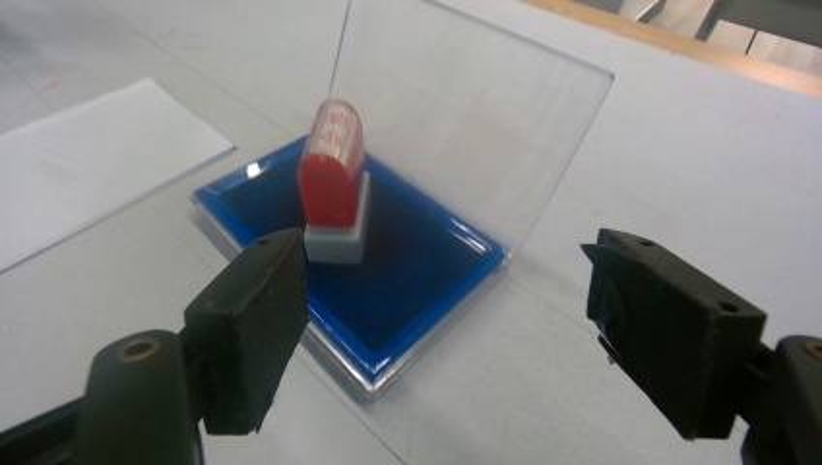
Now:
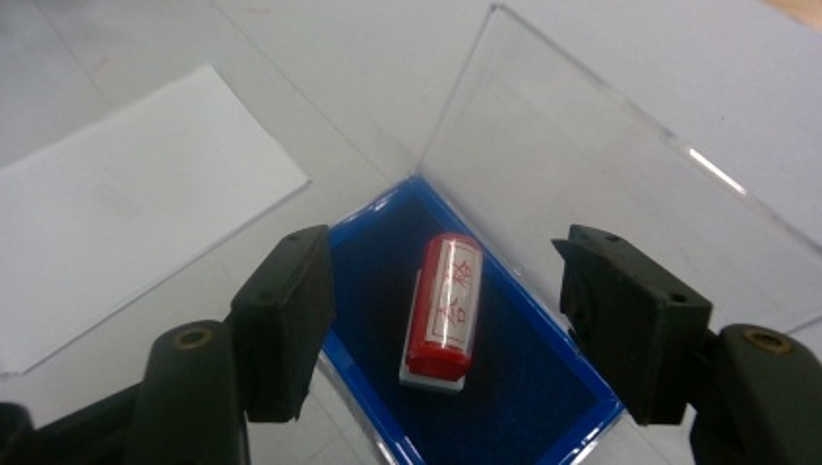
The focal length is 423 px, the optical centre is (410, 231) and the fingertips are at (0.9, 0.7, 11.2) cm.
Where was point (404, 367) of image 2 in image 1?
[306, 227]
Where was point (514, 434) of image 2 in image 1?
[411, 286]
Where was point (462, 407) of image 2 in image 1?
[366, 270]
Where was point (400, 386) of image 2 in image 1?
[310, 262]
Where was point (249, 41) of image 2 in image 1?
[185, 64]
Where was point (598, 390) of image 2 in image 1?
[481, 249]
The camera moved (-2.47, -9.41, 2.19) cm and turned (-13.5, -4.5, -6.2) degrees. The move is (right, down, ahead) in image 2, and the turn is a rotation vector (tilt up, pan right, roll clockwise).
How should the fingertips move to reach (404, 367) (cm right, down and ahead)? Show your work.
Same point in image 1: (306, 227)
Lens distortion: small
With the camera's turn undone = (306, 227) rotated by (13.5, 4.5, 6.2) degrees = (344, 116)
Shift in y = 116 - 367 = -251 px
Pixels from centre = 116 - 231 = -115 px
Depth = (focal length * move down - pixels from centre * move ahead) / shift = (423 * (-9.41) - (-115) * 2.19) / (-251) = (-3980.43 - (-251.85)) / (-251) = -3728.58 / (-251) = 14.9 cm
Right of the camera = (x - centre x) * depth / focal length = (404 - 410) * 14.9 / 423 = -0.2 cm
Down from the camera = (y - centre y) * depth / focal length = (367 - 231) * 14.9 / 423 = 4.8 cm
From the fingertips = (right, down, depth) - fingertips = (-0.2, 4.8, 14.9) - (0.9, 0.7, 11.2) = (-1.1, 4.1, 3.7) cm
Between the fingers? no
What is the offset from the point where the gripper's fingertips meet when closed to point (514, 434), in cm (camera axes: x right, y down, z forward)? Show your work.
Same point in image 1: (411, 286)
Lens distortion: small
With the camera's turn undone = (411, 286) rotated by (13.5, 4.5, 6.2) degrees = (444, 188)
Shift in y = 188 - 434 = -246 px
Pixels from centre = 188 - 231 = -43 px
Depth = (focal length * move down - pixels from centre * move ahead) / shift = (423 * (-9.41) - (-43) * 2.19) / (-246) = (-3980.43 - (-94.17)) / (-246) = -3886.26 / (-246) = 15.8 cm
Right of the camera = (x - centre x) * depth / focal length = (514 - 410) * 15.8 / 423 = 3.9 cm
Down from the camera = (y - centre y) * depth / focal length = (434 - 231) * 15.8 / 423 = 7.6 cm
From the fingertips = (right, down, depth) - fingertips = (3.9, 7.6, 15.8) - (0.9, 0.7, 11.2) = (3.0, 6.9, 4.6) cm
Between the fingers? no
